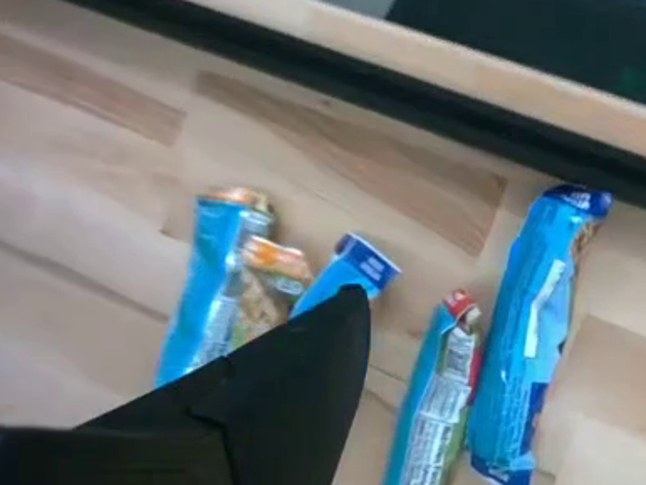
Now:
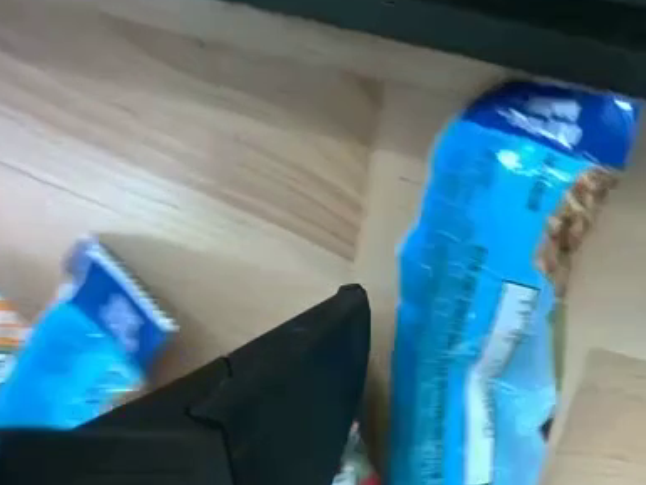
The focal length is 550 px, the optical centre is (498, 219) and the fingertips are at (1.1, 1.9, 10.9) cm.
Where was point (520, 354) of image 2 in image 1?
[555, 299]
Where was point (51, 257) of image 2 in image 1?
[328, 242]
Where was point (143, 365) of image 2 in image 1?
[380, 287]
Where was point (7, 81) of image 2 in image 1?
[327, 153]
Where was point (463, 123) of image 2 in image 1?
[543, 198]
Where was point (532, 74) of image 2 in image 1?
[573, 183]
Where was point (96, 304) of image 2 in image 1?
[358, 260]
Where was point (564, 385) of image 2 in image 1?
[571, 326]
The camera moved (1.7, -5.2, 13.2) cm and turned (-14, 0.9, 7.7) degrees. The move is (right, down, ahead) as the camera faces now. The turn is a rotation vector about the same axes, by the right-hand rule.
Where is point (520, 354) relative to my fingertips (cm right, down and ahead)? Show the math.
Match in image 1: (555, 299)
Lens distortion: small
With the camera's turn undone = (555, 299) rotated by (14, -0.9, -7.7) degrees = (547, 157)
Shift in y = 157 − 354 = -197 px
Pixels from centre = 157 − 219 = -62 px
Depth = (focal length × move down − pixels from centre × move ahead) ÷ shift = (550 × (-5.2) − (-62) × 13.2) ÷ (-197) = (-2860 − (-818.4)) ÷ (-197) = -2041.6 ÷ (-197) = 10.4 cm
Right of the camera = (x − centre x) × depth ÷ focal length = (520 − 498) × 10.4 ÷ 550 = 0.4 cm
Down from the camera = (y − centre y) × depth ÷ focal length = (354 − 219) × 10.4 ÷ 550 = 2.6 cm
Offset = (right, down, depth) − fingertips = (0.4, 2.6, 10.4) − (1.1, 1.9, 10.9) = (-0.7, 0.7, -0.5) cm
Between the fingers? yes
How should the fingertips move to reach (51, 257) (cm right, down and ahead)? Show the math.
Match in image 1: (328, 242)
Lens distortion: small
With the camera's turn undone = (328, 242) rotated by (14, -0.9, -7.7) degrees = (311, 130)
Shift in x = 311 − 51 = 260 px
Pixels from centre = 311 − 498 = -187 px
Depth = (focal length × move right − pixels from centre × move ahead) ÷ shift = (550 × 1.7 − (-187) × 13.2) ÷ 260 = (935 − (-2468.4)) ÷ 260 = 3403.4 ÷ 260 = 13.1 cm
Right of the camera ≈ -10.8 cm
Down from the camera ≈ 0.9 cm
Offset = (right, down, depth) − fingertips = (-10.8, 0.9, 13.1) − (1.1, 1.9, 10.9) = (-11.9, -1.0, 2.2) cm
Between the fingers? no
